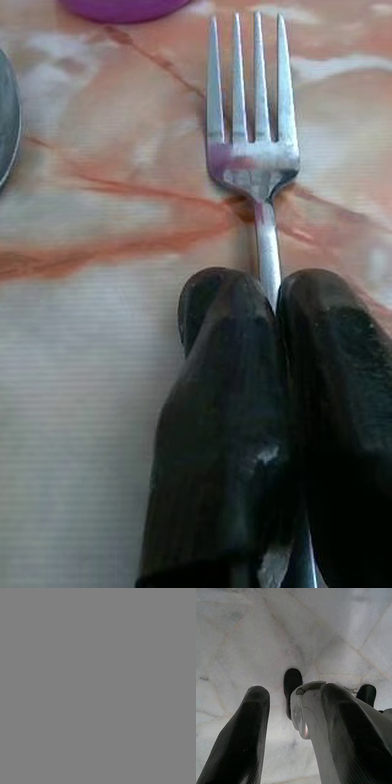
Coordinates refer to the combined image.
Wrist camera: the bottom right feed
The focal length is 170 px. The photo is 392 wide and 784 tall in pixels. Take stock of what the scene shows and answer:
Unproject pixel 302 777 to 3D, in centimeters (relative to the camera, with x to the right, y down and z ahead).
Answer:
(3.4, 37.7, 67.8)

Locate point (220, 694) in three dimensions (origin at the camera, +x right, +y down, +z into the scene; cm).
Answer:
(-27.4, 3.1, 60.0)

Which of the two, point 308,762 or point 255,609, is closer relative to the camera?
point 255,609

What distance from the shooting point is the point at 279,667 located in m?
0.61

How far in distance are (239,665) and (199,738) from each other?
1.065ft

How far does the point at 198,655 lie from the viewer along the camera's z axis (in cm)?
57.4

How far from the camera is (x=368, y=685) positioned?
655 mm

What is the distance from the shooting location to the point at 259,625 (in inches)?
23.03

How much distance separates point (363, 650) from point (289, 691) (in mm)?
324

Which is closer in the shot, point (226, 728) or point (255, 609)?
point (226, 728)

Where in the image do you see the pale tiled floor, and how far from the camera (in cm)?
(213, 637), 57.2 cm

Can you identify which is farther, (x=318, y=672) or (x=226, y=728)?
(x=318, y=672)

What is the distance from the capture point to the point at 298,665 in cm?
61.9

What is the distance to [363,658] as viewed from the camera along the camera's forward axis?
0.65 metres

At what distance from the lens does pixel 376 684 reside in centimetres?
66.6

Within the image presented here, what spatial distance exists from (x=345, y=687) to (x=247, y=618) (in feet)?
1.46

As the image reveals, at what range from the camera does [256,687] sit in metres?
0.10

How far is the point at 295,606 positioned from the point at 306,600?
0.05 m
